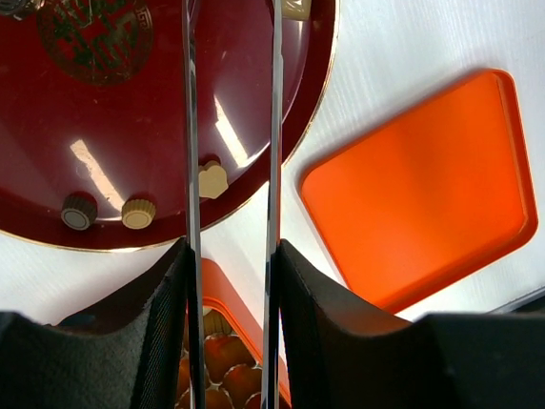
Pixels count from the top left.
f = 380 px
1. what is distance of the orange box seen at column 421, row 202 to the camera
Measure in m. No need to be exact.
around 0.33 metres
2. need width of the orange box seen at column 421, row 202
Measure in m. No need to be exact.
around 0.19 metres
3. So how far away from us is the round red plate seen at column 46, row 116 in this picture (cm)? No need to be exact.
around 25 centimetres
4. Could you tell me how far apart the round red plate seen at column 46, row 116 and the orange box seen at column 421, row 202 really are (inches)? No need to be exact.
around 12 inches
